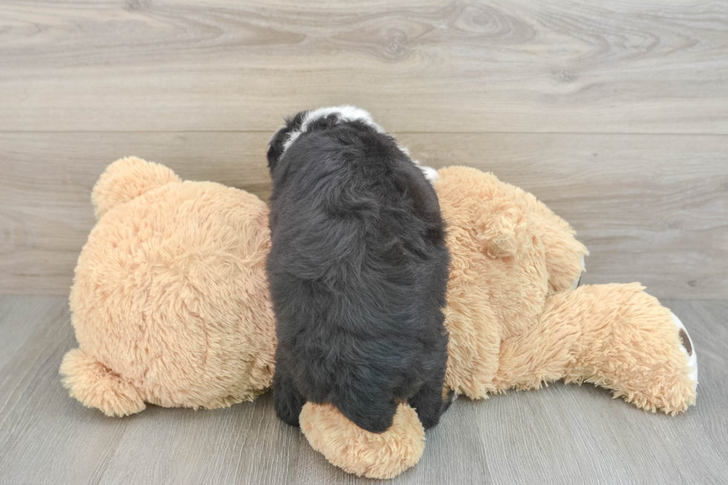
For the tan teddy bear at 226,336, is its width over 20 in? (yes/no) No.
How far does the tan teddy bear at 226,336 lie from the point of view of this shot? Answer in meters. I'd estimate 0.601 m.
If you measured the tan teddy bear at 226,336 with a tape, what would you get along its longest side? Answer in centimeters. around 56.0 cm
